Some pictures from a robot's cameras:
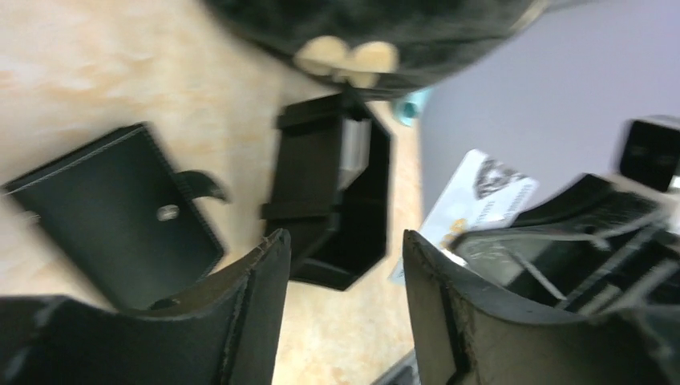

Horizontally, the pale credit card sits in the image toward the right.
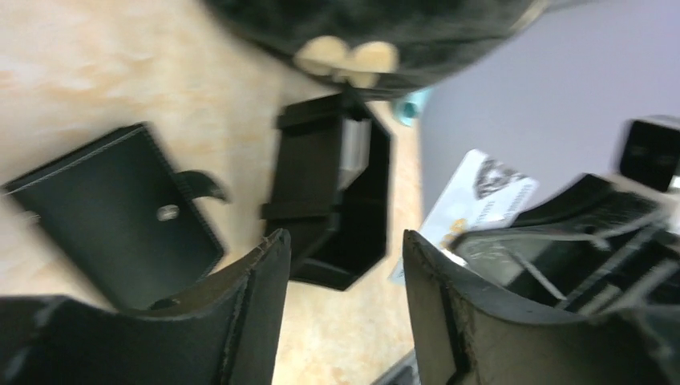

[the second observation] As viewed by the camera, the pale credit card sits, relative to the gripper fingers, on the right.
